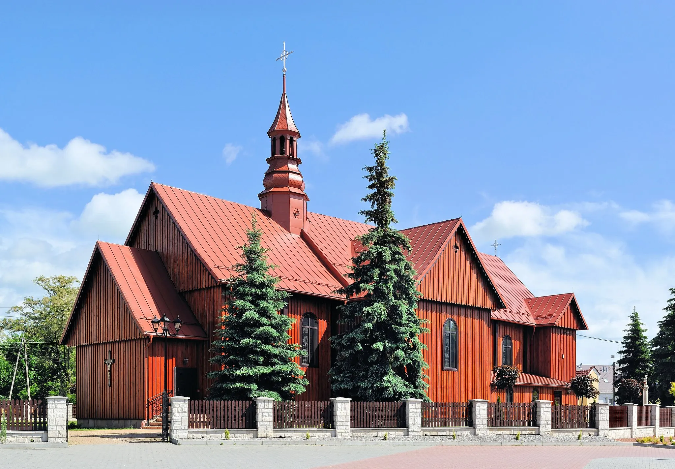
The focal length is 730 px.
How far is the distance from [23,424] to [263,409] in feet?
23.4

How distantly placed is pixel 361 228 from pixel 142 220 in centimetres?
1180

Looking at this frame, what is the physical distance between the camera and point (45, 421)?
70.8 feet

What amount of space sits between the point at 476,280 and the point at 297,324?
943 cm

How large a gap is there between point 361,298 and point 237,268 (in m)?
5.43

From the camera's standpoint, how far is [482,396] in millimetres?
34750

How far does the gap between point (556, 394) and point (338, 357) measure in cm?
1924

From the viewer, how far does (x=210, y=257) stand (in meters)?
29.8

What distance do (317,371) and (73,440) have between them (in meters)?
11.1

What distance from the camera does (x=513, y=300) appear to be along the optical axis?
45125 mm

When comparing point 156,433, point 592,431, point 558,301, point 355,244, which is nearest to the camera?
point 156,433

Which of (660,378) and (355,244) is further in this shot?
(660,378)

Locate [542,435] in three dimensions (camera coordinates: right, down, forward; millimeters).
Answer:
(8277, 8105, 29562)

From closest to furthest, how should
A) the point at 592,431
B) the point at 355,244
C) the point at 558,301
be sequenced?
the point at 592,431 → the point at 355,244 → the point at 558,301

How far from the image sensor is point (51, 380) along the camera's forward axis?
189 ft

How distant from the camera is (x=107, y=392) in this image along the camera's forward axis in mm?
30125

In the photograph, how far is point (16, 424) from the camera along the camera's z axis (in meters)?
21.3

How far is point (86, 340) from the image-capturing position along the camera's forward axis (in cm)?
3228

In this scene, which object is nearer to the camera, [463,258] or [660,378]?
[463,258]

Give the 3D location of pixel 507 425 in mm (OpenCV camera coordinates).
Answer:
(6686, 7518, 28891)

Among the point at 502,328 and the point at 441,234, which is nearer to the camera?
the point at 441,234

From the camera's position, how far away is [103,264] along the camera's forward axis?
3131 cm

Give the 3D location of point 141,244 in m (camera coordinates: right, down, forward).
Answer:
(-9.07, 0.47, 33.91)
